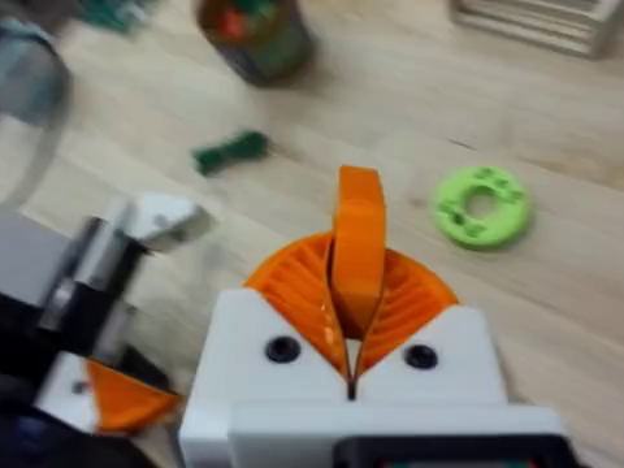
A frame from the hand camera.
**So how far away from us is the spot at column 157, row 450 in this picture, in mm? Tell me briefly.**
The spot at column 157, row 450 sits 491 mm from the camera.

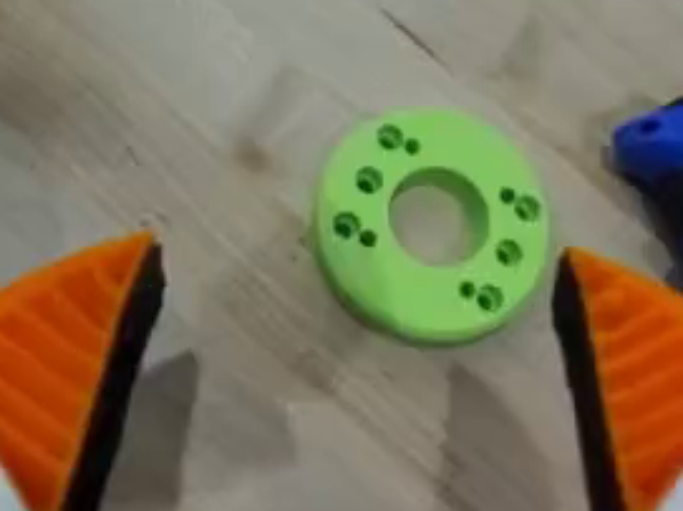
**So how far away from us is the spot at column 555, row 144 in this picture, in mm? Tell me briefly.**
The spot at column 555, row 144 sits 373 mm from the camera.

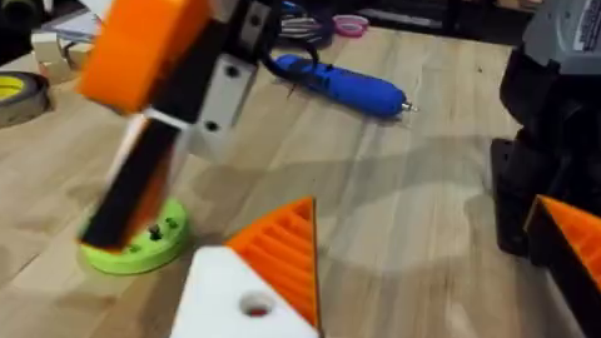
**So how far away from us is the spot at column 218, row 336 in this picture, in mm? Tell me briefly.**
The spot at column 218, row 336 sits 122 mm from the camera.

